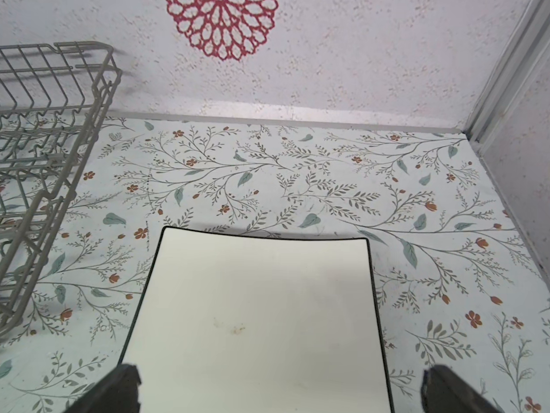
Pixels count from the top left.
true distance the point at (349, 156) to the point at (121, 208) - 34 cm
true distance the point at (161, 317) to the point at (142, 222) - 15 cm
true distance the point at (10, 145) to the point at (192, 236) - 39 cm
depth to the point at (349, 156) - 48 cm
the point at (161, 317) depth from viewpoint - 28 cm
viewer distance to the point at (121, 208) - 41 cm
